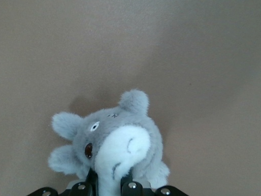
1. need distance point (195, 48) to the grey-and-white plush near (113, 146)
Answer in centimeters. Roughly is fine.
13 centimeters
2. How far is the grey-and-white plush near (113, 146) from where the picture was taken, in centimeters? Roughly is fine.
12 centimeters
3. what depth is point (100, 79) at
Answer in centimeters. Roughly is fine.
19 centimeters
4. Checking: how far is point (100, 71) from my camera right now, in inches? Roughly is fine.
8 inches
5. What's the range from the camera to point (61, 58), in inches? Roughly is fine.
7 inches
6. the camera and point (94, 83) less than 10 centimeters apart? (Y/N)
N
